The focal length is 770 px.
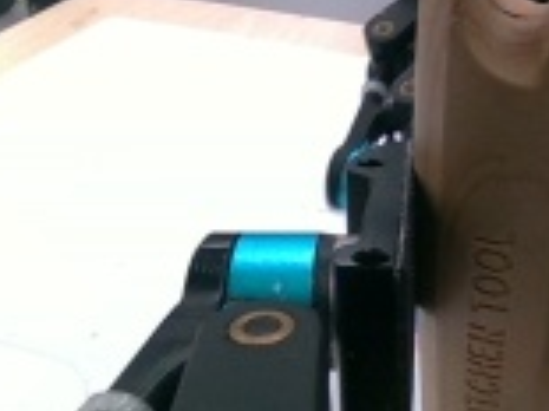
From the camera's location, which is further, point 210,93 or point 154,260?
point 210,93

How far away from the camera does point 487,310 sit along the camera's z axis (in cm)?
9.2

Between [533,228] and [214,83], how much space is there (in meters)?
0.483

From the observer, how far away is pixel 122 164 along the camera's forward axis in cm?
46.7

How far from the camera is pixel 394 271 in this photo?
0.077 metres

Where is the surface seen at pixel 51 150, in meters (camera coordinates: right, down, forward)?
(-0.127, -0.033, 0.486)

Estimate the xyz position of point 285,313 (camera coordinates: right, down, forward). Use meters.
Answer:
(0.001, 0.010, 0.075)

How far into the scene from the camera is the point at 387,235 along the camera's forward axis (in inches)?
3.21

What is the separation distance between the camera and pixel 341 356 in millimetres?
81

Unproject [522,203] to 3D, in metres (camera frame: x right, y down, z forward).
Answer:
(0.028, 0.000, 0.084)

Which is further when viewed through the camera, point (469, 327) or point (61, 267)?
point (61, 267)

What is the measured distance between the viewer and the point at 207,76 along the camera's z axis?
0.562 metres

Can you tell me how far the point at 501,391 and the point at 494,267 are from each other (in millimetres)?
20

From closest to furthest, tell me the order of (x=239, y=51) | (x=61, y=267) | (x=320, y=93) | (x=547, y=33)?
1. (x=547, y=33)
2. (x=61, y=267)
3. (x=320, y=93)
4. (x=239, y=51)

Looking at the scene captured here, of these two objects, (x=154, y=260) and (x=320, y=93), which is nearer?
(x=154, y=260)

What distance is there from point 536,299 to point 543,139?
0.067ft

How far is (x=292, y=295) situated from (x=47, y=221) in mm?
360

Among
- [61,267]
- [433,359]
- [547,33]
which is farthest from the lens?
[61,267]

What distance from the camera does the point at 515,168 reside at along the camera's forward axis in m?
0.082

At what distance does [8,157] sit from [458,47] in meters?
0.434

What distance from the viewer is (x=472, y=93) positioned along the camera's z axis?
0.081 metres

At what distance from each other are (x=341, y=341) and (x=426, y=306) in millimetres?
21

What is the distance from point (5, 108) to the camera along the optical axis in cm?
53.2
